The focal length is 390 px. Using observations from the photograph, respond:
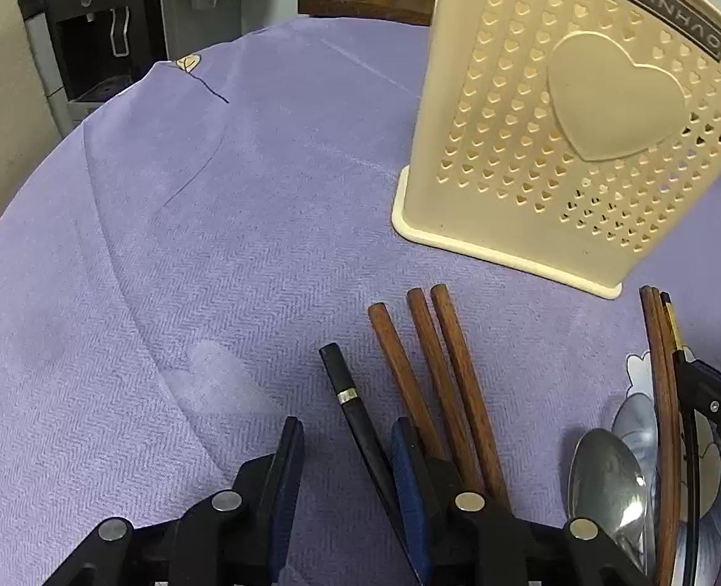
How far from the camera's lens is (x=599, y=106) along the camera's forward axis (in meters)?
0.10

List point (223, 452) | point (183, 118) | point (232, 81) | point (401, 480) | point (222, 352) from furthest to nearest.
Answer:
point (232, 81) → point (183, 118) → point (222, 352) → point (223, 452) → point (401, 480)

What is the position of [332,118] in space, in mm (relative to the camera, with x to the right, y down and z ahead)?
(-18, -117, 239)

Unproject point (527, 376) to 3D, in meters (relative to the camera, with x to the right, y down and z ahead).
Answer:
(0.069, 0.033, 0.146)

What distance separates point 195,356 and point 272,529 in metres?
0.09

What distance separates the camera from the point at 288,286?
15.8 centimetres

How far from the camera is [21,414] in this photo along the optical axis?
109 mm

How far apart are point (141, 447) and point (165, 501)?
22mm

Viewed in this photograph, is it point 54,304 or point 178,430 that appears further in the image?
point 54,304

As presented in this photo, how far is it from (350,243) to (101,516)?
0.15 metres

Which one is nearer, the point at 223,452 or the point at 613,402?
the point at 223,452

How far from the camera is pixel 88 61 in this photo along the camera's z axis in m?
0.54

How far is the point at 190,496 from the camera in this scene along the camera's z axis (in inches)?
4.14

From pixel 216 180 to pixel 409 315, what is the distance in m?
0.13

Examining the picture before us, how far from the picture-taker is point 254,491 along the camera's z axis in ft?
0.25

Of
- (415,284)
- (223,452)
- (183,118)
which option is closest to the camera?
(223,452)

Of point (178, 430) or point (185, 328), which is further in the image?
point (185, 328)

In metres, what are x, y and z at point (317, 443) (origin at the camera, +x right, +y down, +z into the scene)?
(-0.014, 0.051, 0.123)

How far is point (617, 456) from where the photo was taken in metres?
0.11

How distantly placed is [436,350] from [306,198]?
0.331ft

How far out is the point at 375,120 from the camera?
0.24 meters

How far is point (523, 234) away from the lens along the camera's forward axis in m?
0.17

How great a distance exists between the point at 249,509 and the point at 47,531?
10.2 centimetres
